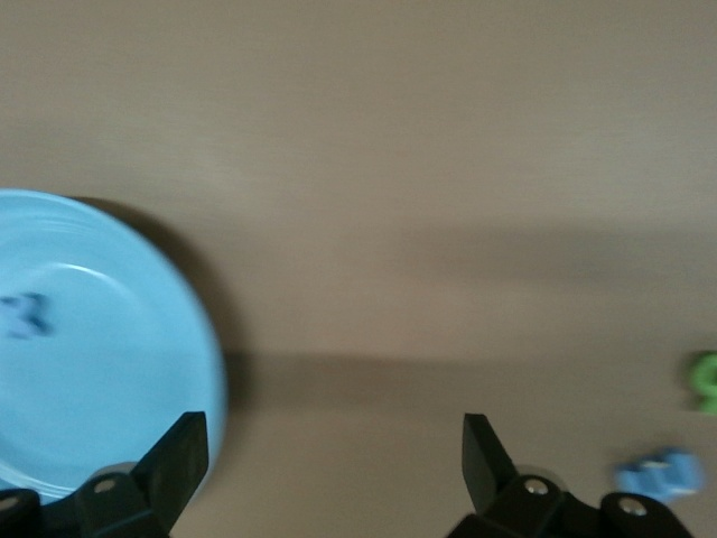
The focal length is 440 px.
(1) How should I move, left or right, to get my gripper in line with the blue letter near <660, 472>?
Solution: right
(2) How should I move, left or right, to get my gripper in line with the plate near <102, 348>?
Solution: left
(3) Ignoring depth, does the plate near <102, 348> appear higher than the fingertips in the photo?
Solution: yes
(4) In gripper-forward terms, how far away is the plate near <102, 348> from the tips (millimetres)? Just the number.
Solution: 79
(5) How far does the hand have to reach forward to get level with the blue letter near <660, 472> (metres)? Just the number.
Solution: 0.067
